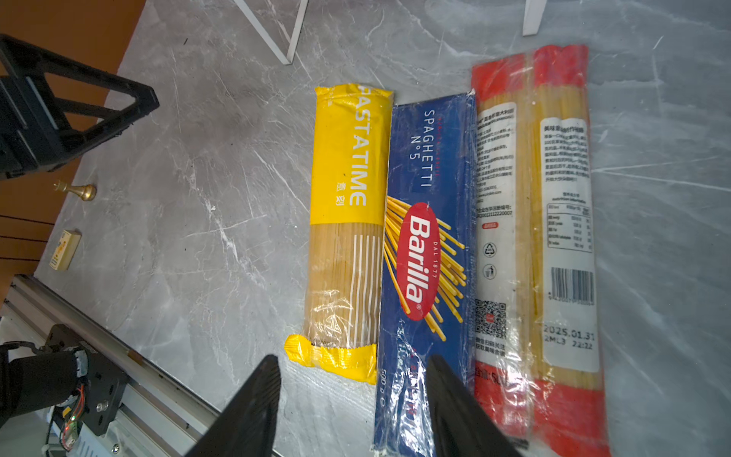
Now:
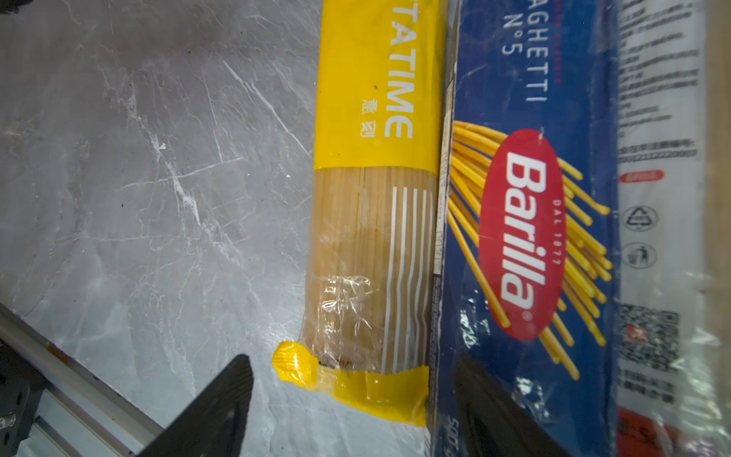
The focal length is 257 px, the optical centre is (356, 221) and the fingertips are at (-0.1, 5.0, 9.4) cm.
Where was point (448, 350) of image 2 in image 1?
[382, 331]
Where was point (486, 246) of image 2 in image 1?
[400, 269]
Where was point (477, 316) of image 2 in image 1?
[395, 309]
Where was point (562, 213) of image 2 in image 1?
[438, 249]
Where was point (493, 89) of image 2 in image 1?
[404, 179]
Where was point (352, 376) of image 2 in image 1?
[331, 351]
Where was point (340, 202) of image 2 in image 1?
[324, 245]
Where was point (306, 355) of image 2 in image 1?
[305, 341]
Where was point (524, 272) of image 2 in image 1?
[417, 282]
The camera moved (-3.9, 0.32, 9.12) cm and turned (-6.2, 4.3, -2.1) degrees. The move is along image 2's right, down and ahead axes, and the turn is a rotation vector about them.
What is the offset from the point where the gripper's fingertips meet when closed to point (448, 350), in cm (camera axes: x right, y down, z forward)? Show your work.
Same point in image 1: (382, 331)
Lens distortion: small
Without the rotation = (382, 331) rotated by (6.2, -4.3, 2.1) degrees = (359, 300)
Shift in x = 359 - 448 = -89 px
Pixels from centre = 359 - 356 = 3 px
Depth = (focal length * move right - pixels from centre * move ahead) / shift = (257 * (-3.9) - 3 * 9.12) / (-89) = (-1002.3 - 27.36) / (-89) = -1029.66 / (-89) = 11.6 cm
Right of the camera ≈ 4.2 cm
Down from the camera ≈ 5.5 cm
From the fingertips = (right, down, depth) - fingertips = (4.2, 5.5, 11.6) - (-0.1, 5.0, 9.4) = (4.3, 0.5, 2.2) cm
If I closed now, would that point be between the fingertips? no
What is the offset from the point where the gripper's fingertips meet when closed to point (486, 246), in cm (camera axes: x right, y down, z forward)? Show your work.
Same point in image 1: (400, 269)
Lens distortion: small
Without the rotation = (400, 269) rotated by (6.2, -4.3, 2.1) degrees = (379, 242)
Shift in x = 379 - 486 = -107 px
Pixels from centre = 379 - 356 = 23 px
Depth = (focal length * move right - pixels from centre * move ahead) / shift = (257 * (-3.9) - 23 * 9.12) / (-107) = (-1002.3 - 209.76) / (-107) = -1212.06 / (-107) = 11.3 cm
Right of the camera = (x - centre x) * depth / focal length = (486 - 356) * 11.3 / 257 = 5.7 cm
Down from the camera = (y - centre y) * depth / focal length = (246 - 221) * 11.3 / 257 = 1.1 cm
From the fingertips = (right, down, depth) - fingertips = (5.7, 1.1, 11.3) - (-0.1, 5.0, 9.4) = (5.8, -3.9, 1.9) cm
If I closed now, would that point be between the fingertips? no
